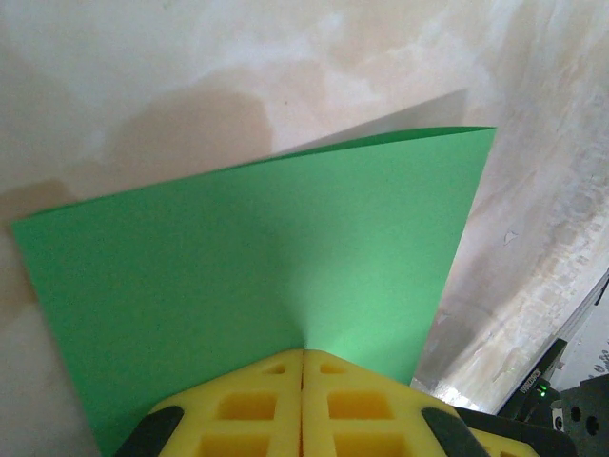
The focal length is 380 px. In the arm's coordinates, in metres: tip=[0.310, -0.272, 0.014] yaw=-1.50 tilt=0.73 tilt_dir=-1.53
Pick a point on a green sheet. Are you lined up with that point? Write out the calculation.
Green sheet: pixel (174, 283)
Spot straight below the gripper: (298, 365)
Gap right in the image ≈ -0.027 m
Gap up in the image ≈ 0.038 m
Image right, in the arm's axes = (cos(yaw), sin(yaw)) = (cos(-1.50), sin(-1.50)) = (0.071, -0.997)
Image up, in the arm's axes = (-sin(yaw), cos(yaw)) = (0.997, 0.071)
Move = gap right × image right + gap up × image up = -0.027 × (0.071, -0.997) + 0.038 × (0.997, 0.071) = (0.036, 0.030) m
Goal = tip + move = (0.310, -0.272) + (0.036, 0.030) = (0.346, -0.242) m
Distance to move = √(0.036² + 0.030²) = 0.047 m
Lined up (within 0.02 m)? 0.047 ≥ 0.02, so no
